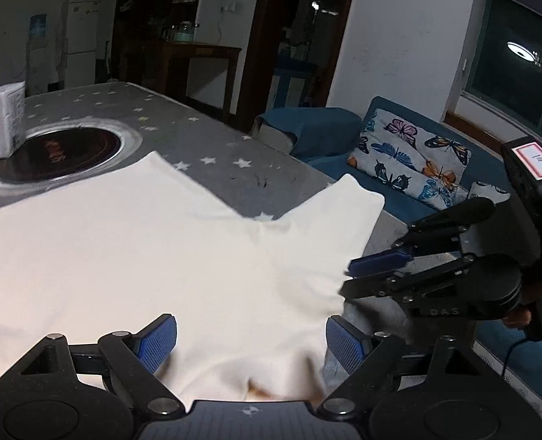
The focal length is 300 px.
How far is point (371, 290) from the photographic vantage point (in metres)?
0.224

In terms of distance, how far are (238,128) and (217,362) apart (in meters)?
2.683

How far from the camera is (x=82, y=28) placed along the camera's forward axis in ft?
9.514

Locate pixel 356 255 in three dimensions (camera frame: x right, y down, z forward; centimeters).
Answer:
(9.0, 3.6, 30.6)

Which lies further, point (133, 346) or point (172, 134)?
point (172, 134)

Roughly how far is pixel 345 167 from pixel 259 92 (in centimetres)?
152.7

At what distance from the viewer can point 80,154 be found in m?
0.401

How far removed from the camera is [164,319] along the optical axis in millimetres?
127

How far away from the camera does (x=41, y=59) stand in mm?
2879

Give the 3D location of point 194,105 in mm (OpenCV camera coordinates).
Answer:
(-788, -1219, 2961)

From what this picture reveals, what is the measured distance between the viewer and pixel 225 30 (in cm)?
233.9

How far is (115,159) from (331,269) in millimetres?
336

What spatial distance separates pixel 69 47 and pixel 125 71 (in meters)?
1.829

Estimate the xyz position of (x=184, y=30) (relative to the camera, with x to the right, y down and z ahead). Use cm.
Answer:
(-77.7, -182.8, 237.2)

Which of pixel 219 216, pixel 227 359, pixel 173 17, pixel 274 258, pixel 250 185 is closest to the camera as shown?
pixel 227 359

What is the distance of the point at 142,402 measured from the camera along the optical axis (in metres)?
0.056

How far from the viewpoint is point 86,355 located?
0.263ft

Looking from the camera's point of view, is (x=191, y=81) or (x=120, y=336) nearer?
(x=120, y=336)

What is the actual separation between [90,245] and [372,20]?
80.58 inches

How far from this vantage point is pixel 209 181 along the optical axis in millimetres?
383

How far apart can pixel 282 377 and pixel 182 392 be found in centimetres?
6.1

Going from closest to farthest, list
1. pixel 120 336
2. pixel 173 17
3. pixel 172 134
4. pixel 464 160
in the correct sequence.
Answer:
pixel 120 336 → pixel 172 134 → pixel 464 160 → pixel 173 17

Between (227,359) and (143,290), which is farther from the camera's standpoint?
(143,290)
